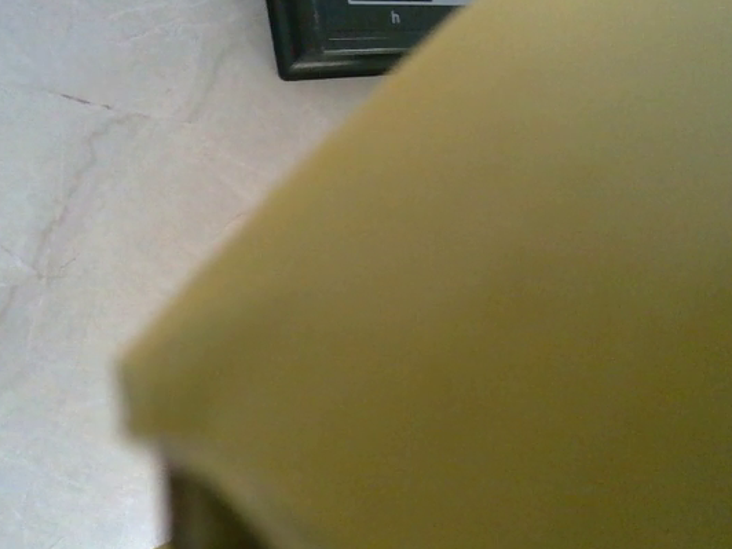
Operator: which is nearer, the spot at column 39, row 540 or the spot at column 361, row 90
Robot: The spot at column 39, row 540.
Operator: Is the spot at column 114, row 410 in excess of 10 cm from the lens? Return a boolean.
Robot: True
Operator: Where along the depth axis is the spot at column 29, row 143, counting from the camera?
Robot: Around 19.6 cm.
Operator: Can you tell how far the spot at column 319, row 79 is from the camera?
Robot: Around 25.2 cm.
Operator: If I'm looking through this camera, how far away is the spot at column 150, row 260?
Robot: Around 21.9 cm.
